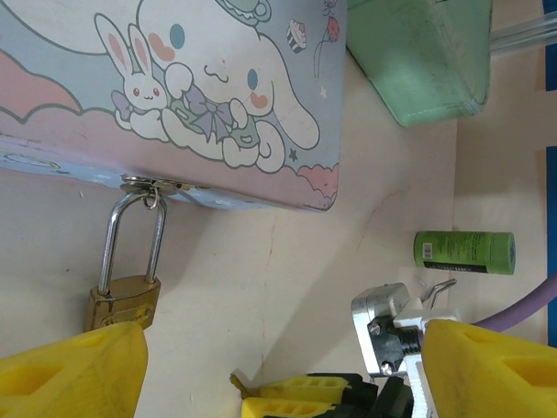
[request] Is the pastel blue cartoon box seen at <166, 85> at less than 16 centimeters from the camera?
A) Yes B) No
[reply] A
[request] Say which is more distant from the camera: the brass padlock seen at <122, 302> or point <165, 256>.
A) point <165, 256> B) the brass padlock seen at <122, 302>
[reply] A
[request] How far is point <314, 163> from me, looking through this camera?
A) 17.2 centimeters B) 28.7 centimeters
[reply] A
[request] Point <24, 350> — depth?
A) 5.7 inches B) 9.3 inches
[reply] A
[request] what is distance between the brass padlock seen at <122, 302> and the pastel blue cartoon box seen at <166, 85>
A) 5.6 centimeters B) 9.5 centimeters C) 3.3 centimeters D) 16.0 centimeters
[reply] B
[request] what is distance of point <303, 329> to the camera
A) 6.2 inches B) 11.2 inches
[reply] B
